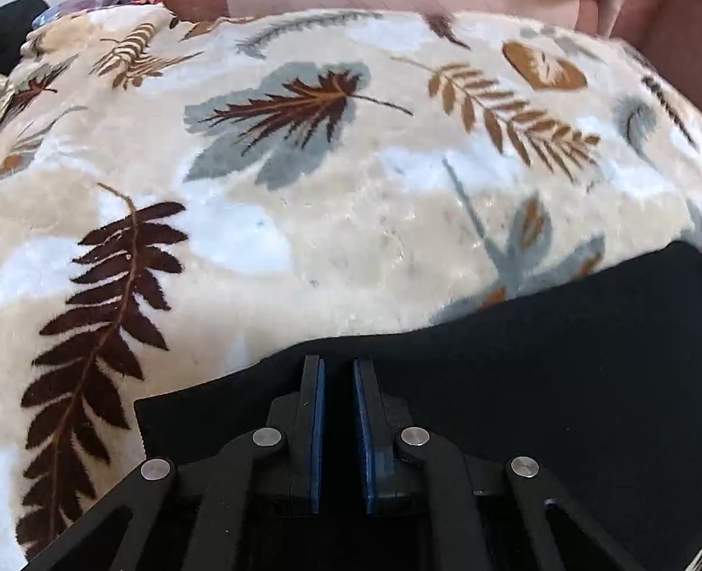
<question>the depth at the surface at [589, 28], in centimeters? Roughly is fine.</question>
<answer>~45 centimeters</answer>
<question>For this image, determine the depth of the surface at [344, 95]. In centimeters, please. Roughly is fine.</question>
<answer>~21 centimeters</answer>
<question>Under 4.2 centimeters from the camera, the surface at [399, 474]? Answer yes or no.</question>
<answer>No</answer>
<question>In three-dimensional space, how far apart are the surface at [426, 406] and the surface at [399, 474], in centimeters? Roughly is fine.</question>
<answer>~5 centimeters</answer>
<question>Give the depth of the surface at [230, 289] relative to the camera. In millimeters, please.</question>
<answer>~141 millimeters</answer>
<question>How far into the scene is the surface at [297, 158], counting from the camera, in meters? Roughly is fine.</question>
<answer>~0.18 meters</answer>
